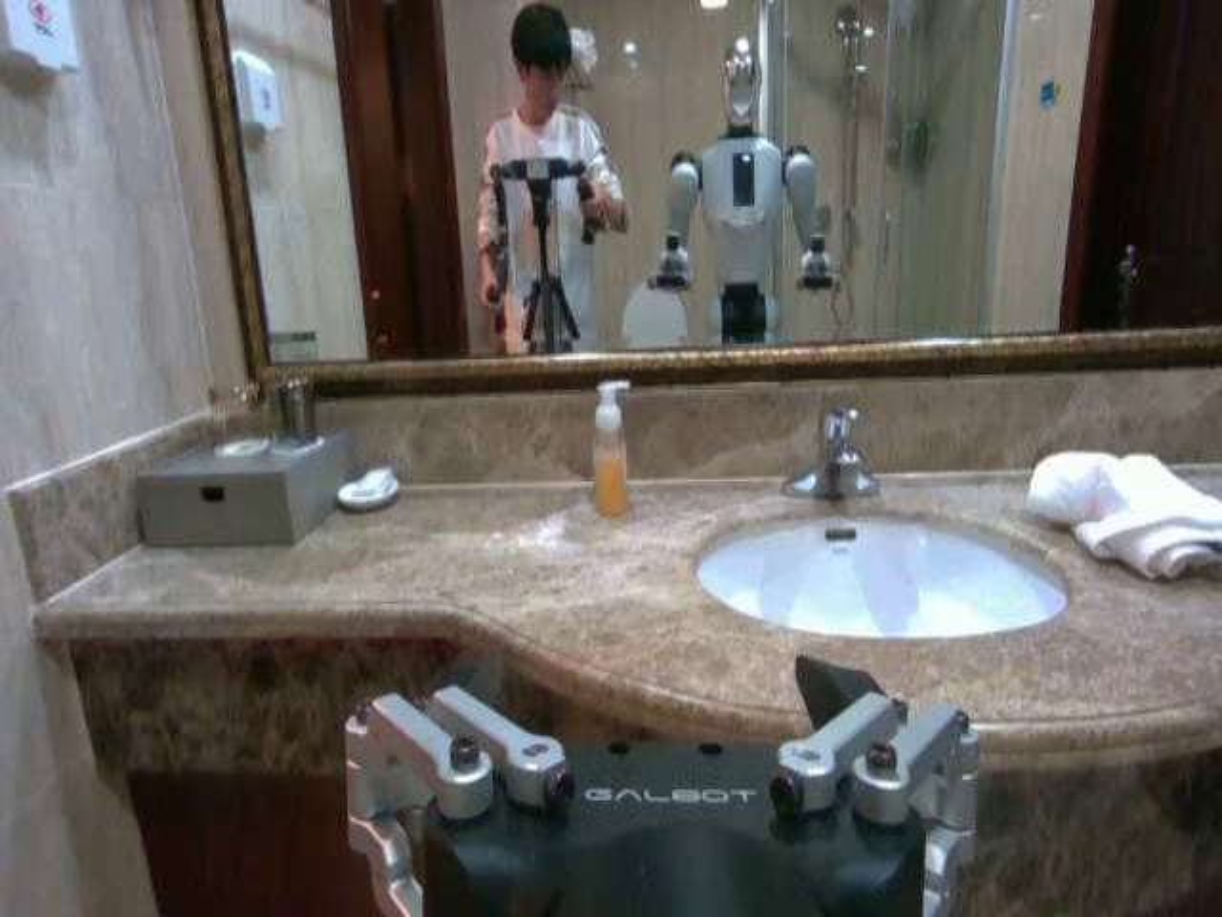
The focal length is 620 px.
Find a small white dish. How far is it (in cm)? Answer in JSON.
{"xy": [371, 491], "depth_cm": 101.3}
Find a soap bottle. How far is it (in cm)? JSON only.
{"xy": [608, 419], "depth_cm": 94.1}
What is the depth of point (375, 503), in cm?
100.8
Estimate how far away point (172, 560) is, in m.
0.889
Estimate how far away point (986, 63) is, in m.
2.614
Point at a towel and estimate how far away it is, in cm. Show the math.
Location: (1131, 511)
Edge pixels: (1109, 559), (1152, 457)
Size in pixels = √((1152 − 1109)² + (559 − 457)²) = 111 px
Actual size ≈ 13.4 cm
Depth = focal length × actual size ÷ size in pixels = 620 × 13.4 ÷ 111 = 74.8 cm
